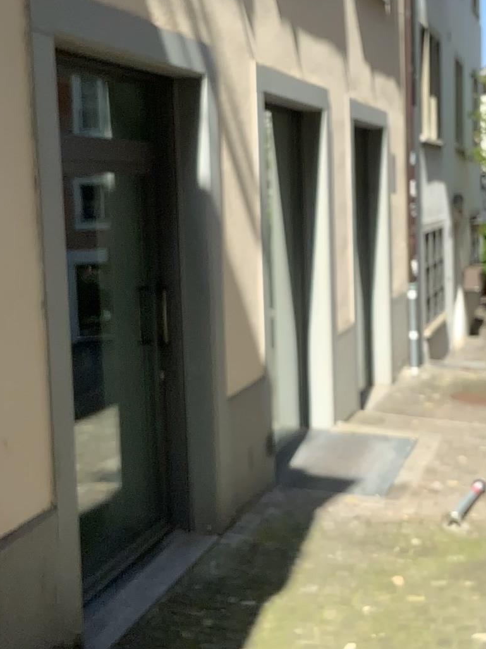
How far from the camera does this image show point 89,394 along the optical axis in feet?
16.2

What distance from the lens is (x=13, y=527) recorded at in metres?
3.60

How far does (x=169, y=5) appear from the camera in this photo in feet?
16.1

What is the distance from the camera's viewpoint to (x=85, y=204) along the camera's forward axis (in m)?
4.81

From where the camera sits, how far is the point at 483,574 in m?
4.85

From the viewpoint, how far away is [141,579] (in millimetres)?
4953

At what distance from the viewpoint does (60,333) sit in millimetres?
3973

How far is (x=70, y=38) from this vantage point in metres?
4.00

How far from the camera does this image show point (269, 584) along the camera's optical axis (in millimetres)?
4867

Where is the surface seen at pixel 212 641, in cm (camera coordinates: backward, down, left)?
(-416, 127, 12)
